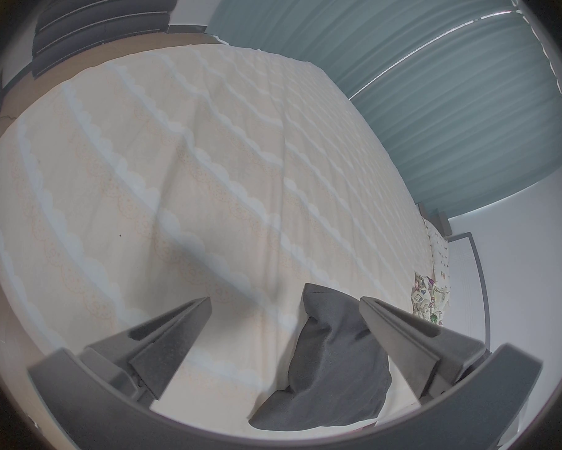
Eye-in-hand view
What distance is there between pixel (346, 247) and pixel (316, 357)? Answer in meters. 0.181
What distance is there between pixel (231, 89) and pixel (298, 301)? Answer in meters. 0.341
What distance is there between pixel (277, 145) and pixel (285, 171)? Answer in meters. 0.047
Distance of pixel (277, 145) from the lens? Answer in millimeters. 233
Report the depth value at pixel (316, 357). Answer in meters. 0.134
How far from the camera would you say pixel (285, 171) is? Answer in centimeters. 22.8
